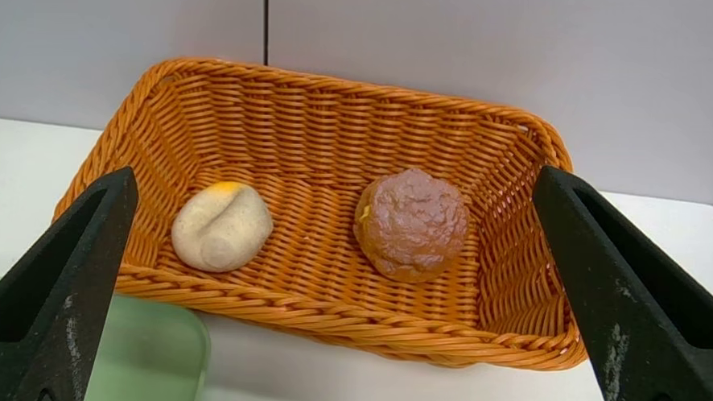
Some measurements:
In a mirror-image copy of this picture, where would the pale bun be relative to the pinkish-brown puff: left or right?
right
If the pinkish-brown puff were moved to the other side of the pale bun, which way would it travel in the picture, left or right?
left
